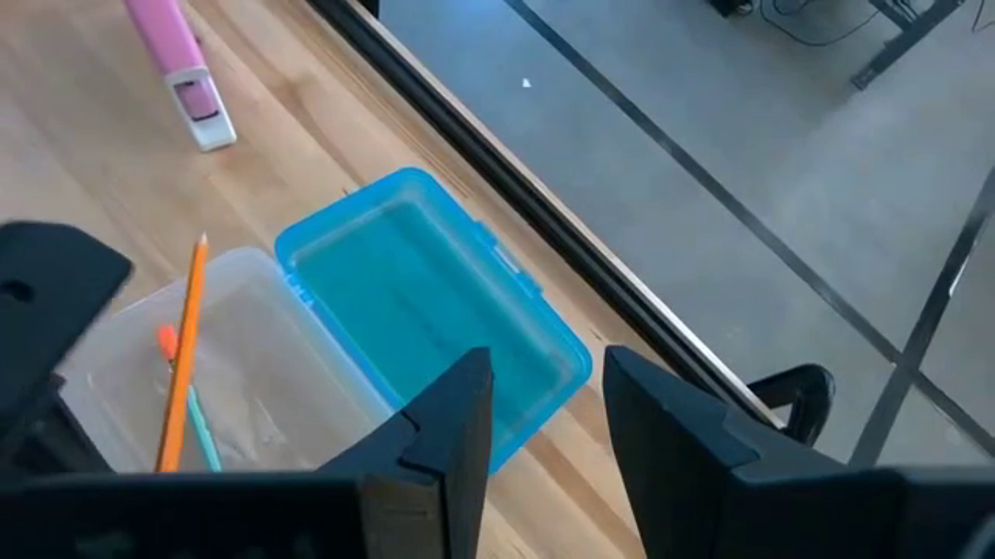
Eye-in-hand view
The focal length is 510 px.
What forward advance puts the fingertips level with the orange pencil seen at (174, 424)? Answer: 0.066 metres
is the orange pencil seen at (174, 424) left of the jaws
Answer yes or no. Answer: yes
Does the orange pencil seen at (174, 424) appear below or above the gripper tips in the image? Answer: below
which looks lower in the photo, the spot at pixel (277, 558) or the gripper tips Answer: the spot at pixel (277, 558)
